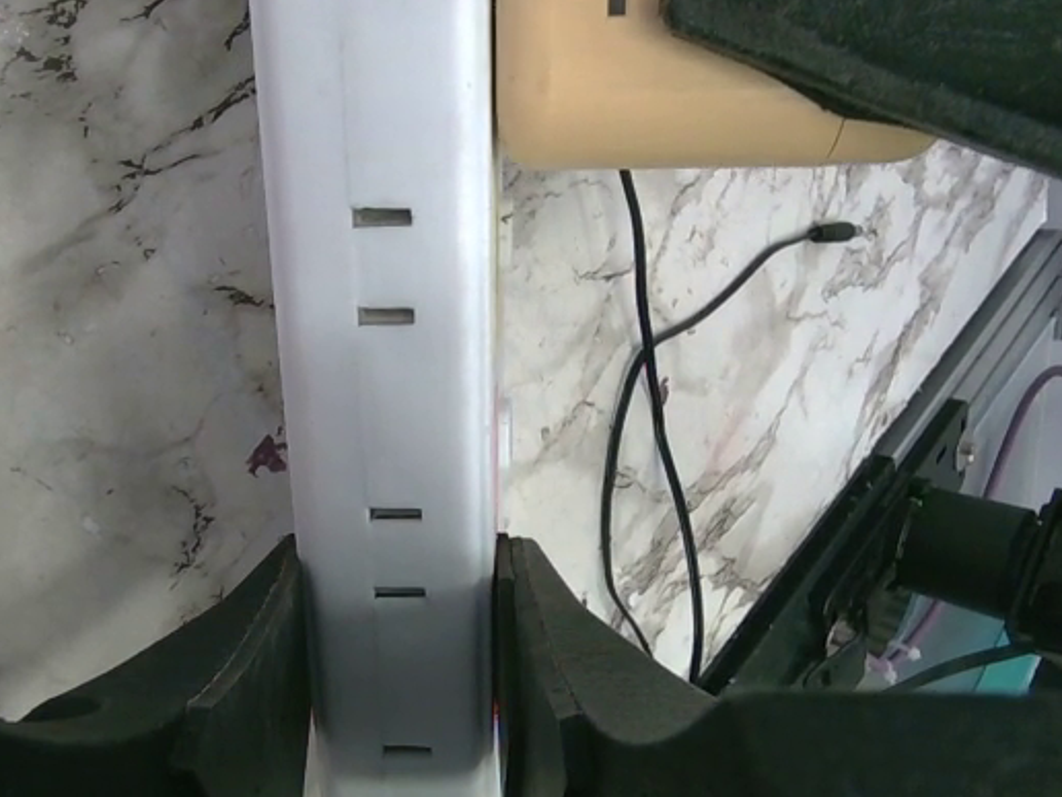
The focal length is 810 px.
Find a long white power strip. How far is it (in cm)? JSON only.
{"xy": [371, 40], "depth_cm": 10.0}
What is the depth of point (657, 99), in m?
0.099
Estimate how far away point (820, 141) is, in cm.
9.9
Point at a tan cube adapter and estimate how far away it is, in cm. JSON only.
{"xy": [599, 91], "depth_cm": 9.9}
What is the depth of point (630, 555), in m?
0.286
